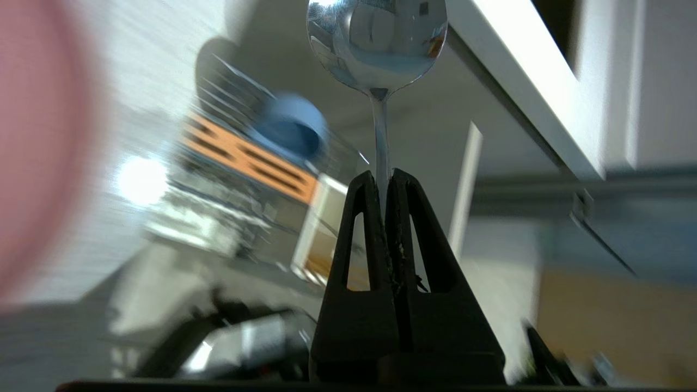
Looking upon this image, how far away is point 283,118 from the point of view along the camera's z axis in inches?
20.75

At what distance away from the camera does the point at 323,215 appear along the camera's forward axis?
0.59 meters

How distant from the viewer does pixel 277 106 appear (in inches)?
20.35

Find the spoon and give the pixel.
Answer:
(377,40)

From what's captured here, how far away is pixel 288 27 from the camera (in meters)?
0.49
